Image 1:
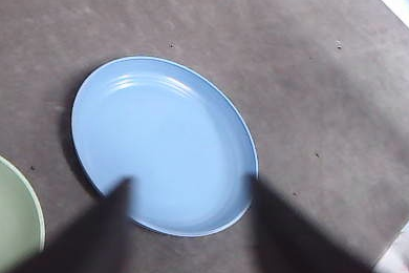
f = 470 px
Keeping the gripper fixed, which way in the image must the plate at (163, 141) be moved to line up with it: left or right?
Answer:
Right
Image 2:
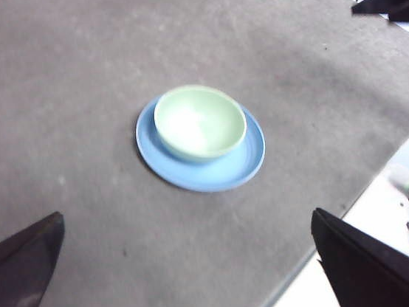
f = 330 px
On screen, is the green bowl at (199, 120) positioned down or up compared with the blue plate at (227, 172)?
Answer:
Up
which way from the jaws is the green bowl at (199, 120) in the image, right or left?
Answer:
Right
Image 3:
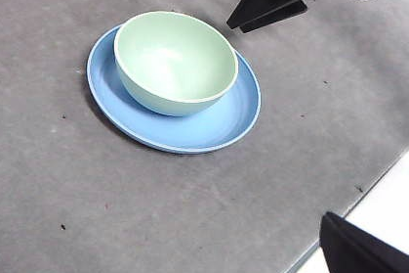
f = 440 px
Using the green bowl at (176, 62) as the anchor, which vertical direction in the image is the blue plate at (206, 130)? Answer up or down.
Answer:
Down
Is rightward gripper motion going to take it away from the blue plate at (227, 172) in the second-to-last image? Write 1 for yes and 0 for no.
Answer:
0
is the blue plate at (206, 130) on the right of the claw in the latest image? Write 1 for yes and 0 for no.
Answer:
1
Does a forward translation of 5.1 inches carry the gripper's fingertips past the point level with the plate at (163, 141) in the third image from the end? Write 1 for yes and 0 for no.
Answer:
0
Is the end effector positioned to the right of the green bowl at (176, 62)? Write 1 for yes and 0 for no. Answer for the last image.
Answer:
0
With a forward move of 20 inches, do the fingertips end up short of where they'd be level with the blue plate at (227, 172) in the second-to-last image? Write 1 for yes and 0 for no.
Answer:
0
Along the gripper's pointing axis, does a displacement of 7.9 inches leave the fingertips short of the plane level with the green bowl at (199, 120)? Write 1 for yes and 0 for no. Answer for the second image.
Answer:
1
